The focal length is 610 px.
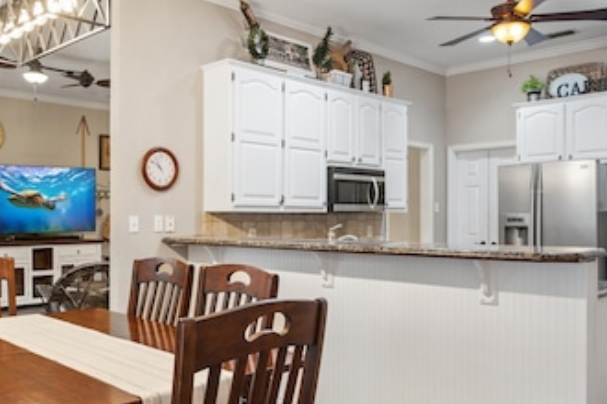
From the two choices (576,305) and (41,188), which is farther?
(41,188)

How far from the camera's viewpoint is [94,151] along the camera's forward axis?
28.9 ft

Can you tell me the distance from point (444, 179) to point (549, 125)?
1421mm

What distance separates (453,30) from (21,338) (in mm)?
4739

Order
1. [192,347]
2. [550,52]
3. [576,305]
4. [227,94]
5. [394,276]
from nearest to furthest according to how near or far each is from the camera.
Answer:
[192,347]
[576,305]
[394,276]
[227,94]
[550,52]

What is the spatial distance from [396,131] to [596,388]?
12.2 feet

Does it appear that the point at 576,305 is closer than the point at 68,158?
Yes

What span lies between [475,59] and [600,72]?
128cm

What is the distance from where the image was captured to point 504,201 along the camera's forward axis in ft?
19.8

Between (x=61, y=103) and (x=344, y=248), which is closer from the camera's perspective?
(x=344, y=248)

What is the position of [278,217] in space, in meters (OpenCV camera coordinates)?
(-0.22, 0.14, 5.29)

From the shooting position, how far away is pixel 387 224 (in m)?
6.54

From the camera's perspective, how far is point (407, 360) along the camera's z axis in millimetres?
3077

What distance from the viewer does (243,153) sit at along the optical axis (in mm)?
4470

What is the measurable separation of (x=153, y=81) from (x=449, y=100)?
4023 mm

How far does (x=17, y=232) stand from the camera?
7.59m

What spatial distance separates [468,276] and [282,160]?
225cm

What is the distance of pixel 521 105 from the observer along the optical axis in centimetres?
626

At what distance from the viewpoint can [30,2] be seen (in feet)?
8.00

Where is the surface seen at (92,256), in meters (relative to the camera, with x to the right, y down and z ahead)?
(-2.85, 0.74, 8.15)

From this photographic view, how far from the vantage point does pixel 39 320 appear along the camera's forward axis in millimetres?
2643

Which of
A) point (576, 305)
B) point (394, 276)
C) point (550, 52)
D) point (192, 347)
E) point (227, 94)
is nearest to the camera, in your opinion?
point (192, 347)

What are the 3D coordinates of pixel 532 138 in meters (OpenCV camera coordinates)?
(2.27, -0.63, 6.18)
